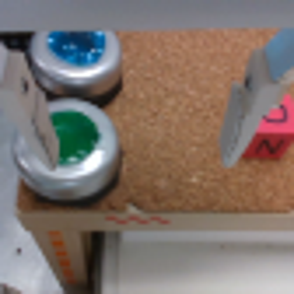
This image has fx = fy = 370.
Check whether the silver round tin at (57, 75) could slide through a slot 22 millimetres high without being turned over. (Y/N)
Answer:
N.
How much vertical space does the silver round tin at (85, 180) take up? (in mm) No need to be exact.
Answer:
38 millimetres.
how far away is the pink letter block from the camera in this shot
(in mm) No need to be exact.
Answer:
255 millimetres.
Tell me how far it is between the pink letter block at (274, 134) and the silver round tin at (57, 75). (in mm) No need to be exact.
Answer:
158 millimetres.
